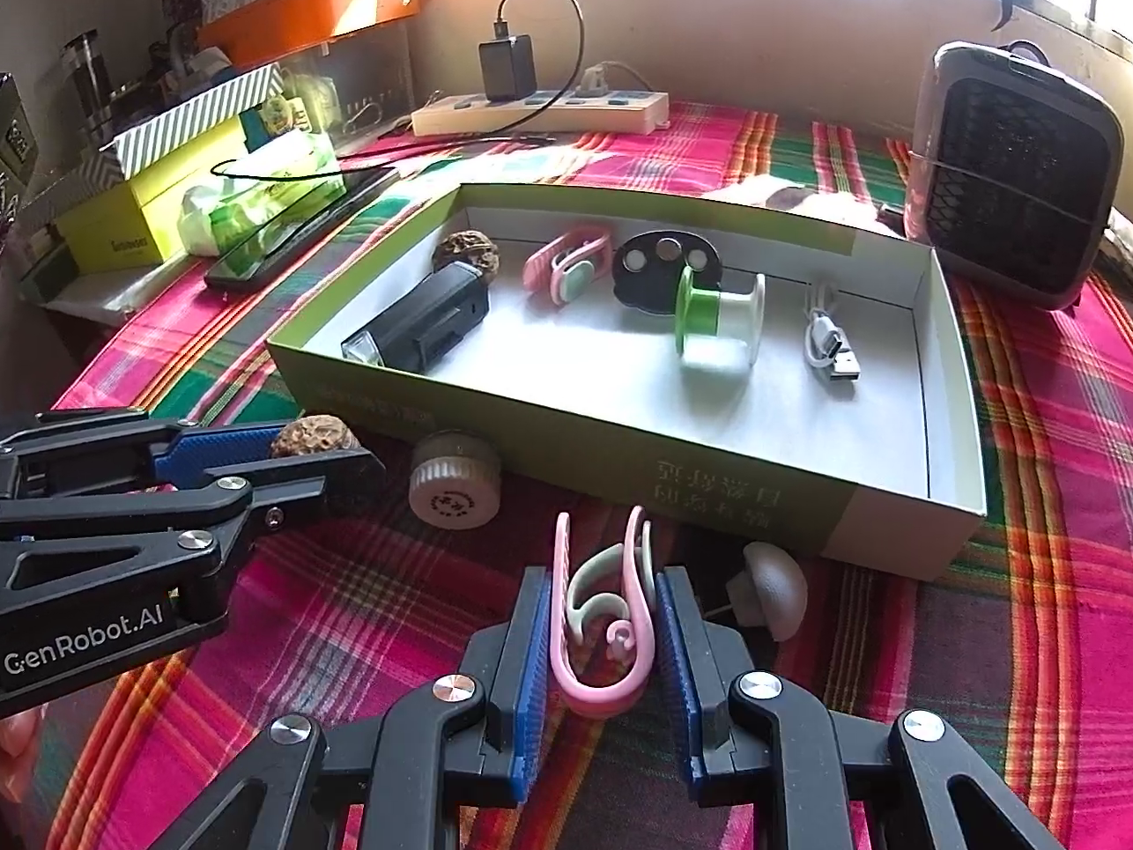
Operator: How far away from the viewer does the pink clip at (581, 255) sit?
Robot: 228 millimeters
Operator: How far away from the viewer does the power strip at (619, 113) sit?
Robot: 396 millimeters
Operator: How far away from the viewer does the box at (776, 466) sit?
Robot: 123 millimeters
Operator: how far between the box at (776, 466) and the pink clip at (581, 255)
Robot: 146 millimeters
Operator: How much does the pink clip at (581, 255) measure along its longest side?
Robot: 45 millimeters
